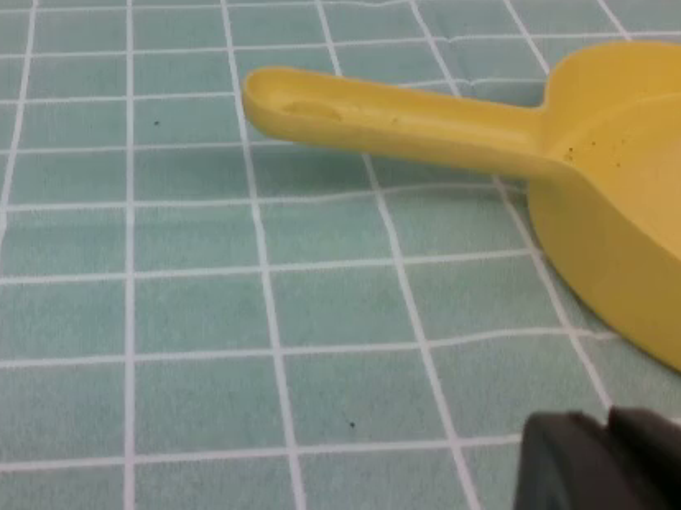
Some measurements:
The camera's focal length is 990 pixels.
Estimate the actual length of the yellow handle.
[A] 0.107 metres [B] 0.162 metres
[A]
